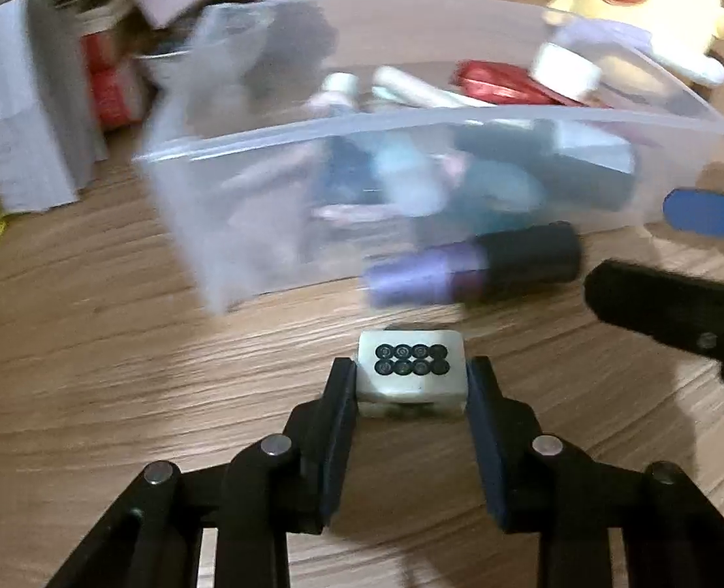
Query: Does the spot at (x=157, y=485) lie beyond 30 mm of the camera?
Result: Yes.
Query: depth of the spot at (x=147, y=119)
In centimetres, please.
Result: About 24.6 cm.
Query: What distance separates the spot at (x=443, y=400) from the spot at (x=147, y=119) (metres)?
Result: It comes to 0.276 m.
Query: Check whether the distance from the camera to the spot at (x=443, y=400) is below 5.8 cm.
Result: No.
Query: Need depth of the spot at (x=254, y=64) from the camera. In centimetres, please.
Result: 21.3 cm or so.
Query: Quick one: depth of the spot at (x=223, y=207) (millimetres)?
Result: Looks like 112 mm.
